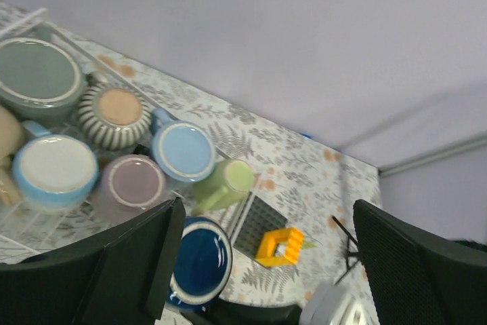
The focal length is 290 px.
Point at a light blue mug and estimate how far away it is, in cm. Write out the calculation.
Pixel: (182, 151)
Opposite edges: (157, 108), (200, 180)
Size in the image = sqrt((200 - 157)**2 + (180 - 108)**2) = 84 px
Physical size ~ 13.4 cm
Depth = focal length * physical size / size in the image = 290 * 13.4 / 84 = 46.3 cm
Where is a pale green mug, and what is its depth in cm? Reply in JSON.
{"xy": [226, 186], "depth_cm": 46.4}
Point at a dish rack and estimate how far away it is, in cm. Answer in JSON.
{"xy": [25, 231], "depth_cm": 40.8}
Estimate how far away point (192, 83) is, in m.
0.657
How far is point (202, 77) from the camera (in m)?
0.638
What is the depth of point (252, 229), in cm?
62.8
